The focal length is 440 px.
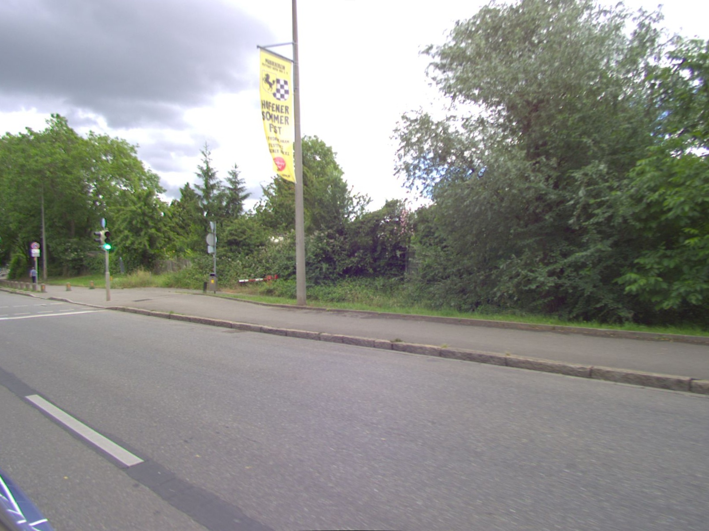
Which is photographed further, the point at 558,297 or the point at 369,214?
the point at 369,214

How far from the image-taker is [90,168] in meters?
42.9

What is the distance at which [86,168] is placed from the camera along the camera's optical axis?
42819 mm

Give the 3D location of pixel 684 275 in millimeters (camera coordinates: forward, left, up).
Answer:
(8412, -6263, -187)

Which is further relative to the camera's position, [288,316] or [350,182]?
[350,182]

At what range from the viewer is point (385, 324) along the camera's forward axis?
1028cm

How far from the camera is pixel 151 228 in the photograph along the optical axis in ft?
119

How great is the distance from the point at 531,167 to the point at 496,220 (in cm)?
196

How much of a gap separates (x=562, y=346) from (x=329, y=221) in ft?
63.2

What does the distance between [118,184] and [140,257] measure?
52.6ft

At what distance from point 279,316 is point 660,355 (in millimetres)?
9140

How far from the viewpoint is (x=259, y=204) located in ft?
113

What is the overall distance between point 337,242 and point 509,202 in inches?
606

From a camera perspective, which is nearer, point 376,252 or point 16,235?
point 376,252

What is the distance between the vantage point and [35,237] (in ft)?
157

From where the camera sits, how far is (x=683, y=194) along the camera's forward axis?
28.3 ft

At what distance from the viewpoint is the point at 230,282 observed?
26.6 meters

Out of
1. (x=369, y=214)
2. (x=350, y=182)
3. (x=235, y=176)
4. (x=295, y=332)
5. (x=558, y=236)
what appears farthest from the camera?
(x=235, y=176)

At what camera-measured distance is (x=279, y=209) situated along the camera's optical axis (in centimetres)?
3617

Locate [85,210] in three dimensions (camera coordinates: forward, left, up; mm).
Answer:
(45560, 27772, 5505)

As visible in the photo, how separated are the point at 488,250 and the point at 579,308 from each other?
9.67 ft

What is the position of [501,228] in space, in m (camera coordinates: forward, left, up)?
(12.83, -4.25, 1.05)

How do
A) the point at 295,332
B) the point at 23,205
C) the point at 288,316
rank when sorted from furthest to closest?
the point at 23,205, the point at 288,316, the point at 295,332
